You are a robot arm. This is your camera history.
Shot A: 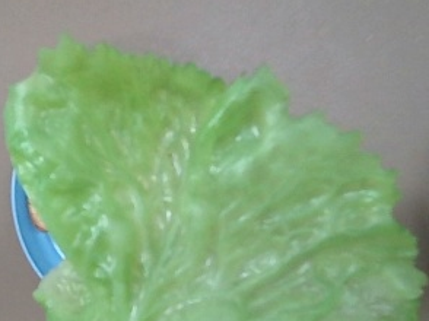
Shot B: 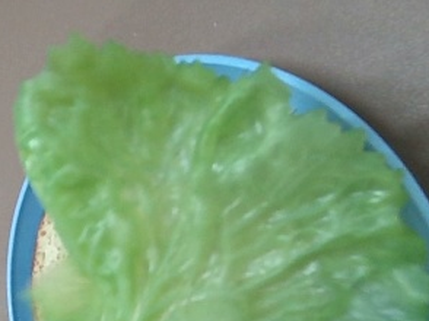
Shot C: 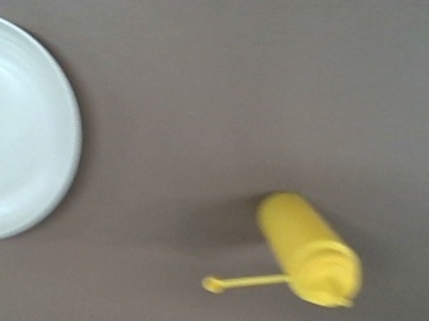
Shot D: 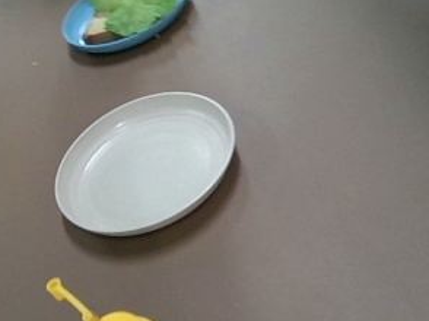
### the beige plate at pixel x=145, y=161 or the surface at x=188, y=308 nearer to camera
the surface at x=188, y=308

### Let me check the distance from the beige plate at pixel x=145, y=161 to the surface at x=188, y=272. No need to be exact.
about 0.16 meters

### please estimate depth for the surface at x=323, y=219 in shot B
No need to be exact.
about 0.14 meters

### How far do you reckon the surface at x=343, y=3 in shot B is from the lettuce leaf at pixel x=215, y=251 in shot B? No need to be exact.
about 0.11 meters

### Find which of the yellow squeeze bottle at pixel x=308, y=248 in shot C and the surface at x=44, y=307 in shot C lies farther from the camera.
the surface at x=44, y=307 in shot C

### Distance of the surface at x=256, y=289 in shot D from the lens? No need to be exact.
about 0.47 meters

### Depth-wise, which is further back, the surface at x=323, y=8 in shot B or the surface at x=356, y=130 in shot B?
the surface at x=323, y=8 in shot B

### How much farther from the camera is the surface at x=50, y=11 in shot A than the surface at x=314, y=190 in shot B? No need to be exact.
0.34 meters

